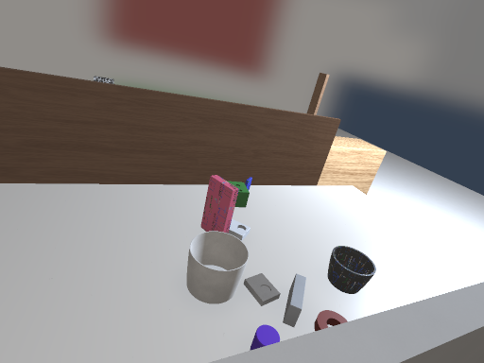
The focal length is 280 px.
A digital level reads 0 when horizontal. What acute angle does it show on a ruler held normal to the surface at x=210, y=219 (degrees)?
0
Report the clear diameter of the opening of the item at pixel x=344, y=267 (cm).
9.4
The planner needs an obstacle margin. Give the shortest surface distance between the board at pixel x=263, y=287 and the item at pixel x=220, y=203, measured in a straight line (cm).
13.4
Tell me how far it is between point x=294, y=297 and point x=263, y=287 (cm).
8.0
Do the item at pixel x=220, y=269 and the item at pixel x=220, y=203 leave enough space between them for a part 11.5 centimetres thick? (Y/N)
N
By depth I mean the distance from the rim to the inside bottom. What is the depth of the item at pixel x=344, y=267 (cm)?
6.1
